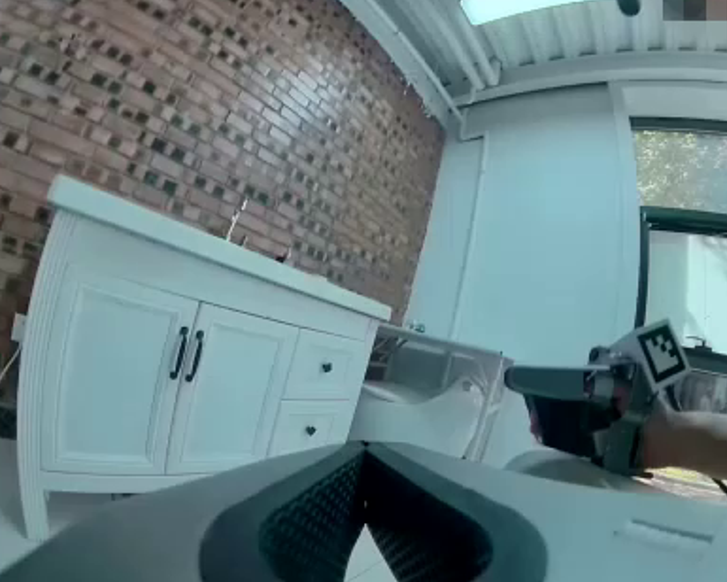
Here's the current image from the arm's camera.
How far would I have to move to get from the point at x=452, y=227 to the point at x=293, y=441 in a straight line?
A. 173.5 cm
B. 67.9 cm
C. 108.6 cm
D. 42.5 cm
A
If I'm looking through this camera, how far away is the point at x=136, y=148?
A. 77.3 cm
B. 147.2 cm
A
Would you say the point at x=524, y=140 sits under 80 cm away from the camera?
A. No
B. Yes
A
